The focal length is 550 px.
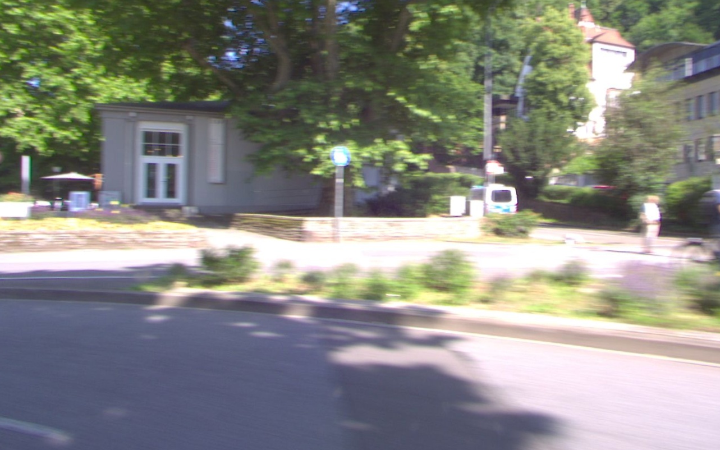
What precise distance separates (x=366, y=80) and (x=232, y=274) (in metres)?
14.1

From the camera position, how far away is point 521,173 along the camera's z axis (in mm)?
40569

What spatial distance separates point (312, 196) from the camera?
29615 mm

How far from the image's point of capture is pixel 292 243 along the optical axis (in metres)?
17.3

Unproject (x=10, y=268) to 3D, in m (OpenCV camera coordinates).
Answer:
(-6.77, 0.79, 11.63)

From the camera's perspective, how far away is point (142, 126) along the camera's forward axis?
90.7 ft

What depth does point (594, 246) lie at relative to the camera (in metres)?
18.5

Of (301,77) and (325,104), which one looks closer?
(325,104)

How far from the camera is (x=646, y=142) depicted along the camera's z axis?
1113 inches

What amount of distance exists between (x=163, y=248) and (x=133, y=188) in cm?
1335

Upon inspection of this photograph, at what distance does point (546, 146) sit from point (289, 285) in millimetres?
35094

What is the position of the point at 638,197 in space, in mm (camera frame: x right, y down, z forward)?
(15075, -1412, 28391)

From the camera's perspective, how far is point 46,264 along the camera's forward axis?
1222 cm

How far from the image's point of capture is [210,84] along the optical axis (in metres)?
27.8

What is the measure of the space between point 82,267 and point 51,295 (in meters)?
2.86

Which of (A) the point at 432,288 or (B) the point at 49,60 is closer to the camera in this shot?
(A) the point at 432,288

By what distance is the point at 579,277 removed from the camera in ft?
27.4

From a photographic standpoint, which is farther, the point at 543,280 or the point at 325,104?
the point at 325,104

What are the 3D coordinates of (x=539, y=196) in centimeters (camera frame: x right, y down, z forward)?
(1374, -208, 4095)

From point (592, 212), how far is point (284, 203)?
18792 millimetres

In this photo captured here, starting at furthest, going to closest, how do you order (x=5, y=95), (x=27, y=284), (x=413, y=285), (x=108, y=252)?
(x=5, y=95), (x=108, y=252), (x=27, y=284), (x=413, y=285)

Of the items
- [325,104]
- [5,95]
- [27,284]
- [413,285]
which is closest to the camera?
[413,285]

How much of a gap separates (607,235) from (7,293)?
2306 cm
